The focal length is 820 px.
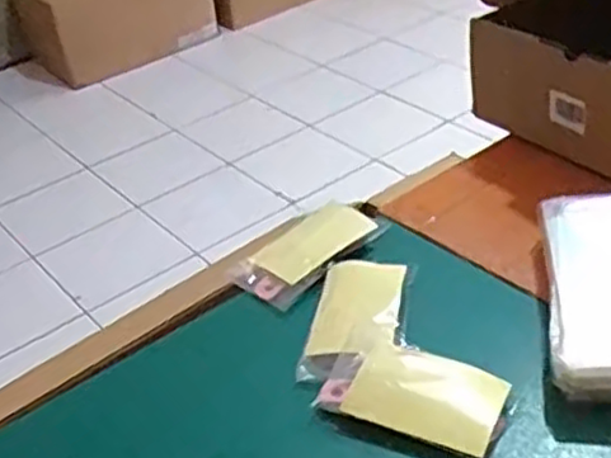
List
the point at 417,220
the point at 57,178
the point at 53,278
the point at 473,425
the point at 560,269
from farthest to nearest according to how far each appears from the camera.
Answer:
1. the point at 57,178
2. the point at 53,278
3. the point at 417,220
4. the point at 560,269
5. the point at 473,425

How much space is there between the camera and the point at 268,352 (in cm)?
56.7

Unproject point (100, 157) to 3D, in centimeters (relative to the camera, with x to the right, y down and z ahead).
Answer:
(-59.7, -20.8, 244.0)

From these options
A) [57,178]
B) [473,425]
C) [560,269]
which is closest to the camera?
[473,425]

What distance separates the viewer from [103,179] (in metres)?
2.397

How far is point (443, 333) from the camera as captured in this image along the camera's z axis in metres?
0.556

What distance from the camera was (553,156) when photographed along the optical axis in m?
0.732

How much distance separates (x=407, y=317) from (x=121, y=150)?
1979 millimetres

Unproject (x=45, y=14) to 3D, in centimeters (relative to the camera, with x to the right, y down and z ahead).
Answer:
(-81.3, -67.1, 262.1)

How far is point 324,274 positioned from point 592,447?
23.3cm

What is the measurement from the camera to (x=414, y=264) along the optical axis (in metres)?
0.618

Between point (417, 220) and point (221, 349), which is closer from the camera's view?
point (221, 349)

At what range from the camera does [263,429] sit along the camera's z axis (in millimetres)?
530

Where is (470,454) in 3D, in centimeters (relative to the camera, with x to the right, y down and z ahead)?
(9.6, 13.1, 47.2)

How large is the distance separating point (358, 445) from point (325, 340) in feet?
0.278

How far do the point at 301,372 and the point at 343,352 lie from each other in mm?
33

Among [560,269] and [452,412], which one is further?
[560,269]

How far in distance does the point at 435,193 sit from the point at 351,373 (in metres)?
0.247

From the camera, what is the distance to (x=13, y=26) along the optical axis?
2620 mm

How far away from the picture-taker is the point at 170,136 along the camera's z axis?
2416 millimetres

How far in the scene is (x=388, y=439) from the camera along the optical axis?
495 millimetres

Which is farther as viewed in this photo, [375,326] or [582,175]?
[582,175]

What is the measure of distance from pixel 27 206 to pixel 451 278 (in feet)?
6.101
